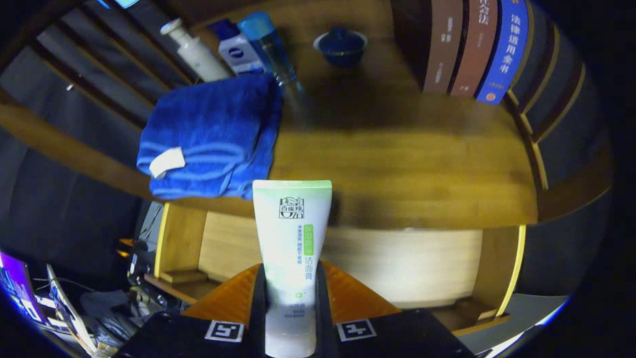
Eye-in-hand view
nearer item, the surface at (x=340, y=301) vs the surface at (x=339, y=46):
the surface at (x=340, y=301)
far object the surface at (x=310, y=251) vs the surface at (x=364, y=21):
the surface at (x=364, y=21)
the surface at (x=410, y=30) distance from lens:
20.9cm
the surface at (x=404, y=50) depth estimate:
27.4cm
the surface at (x=173, y=252) → the surface at (x=364, y=21) length:
54.2cm
measured depth of the surface at (x=173, y=252):
29.3cm
